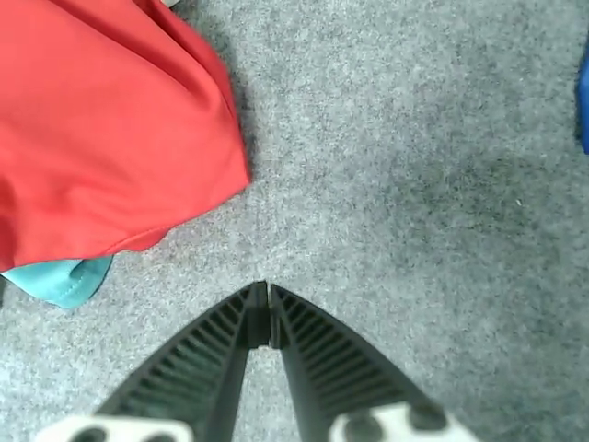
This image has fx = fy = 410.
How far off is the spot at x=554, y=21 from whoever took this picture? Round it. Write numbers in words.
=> Twenty-two centimetres.
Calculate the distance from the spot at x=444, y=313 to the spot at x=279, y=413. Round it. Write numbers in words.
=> Ten centimetres.
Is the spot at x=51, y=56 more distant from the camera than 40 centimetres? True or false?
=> False.
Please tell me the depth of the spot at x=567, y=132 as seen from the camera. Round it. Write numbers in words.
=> Twenty-one centimetres.
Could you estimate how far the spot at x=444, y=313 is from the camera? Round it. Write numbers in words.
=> Twenty-two centimetres.
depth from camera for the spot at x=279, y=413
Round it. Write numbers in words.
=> Twenty-three centimetres.
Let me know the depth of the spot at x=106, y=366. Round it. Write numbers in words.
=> Twenty-five centimetres.
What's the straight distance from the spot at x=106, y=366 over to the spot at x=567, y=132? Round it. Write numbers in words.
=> Twenty-nine centimetres.
